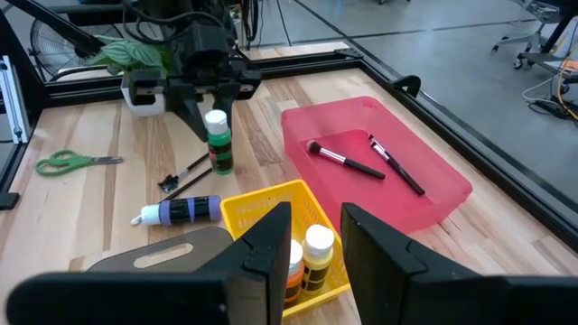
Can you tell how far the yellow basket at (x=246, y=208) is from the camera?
Its depth is about 0.375 m.

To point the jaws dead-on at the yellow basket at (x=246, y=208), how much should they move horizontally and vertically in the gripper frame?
It's 0.067 m to the left and 0.130 m down in the gripper's frame.

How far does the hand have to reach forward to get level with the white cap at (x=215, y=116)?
0.285 m from the fingertips.

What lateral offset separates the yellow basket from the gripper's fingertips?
0.067 m to the left, approximately.

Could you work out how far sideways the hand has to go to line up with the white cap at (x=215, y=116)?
0.108 m to the left, roughly.

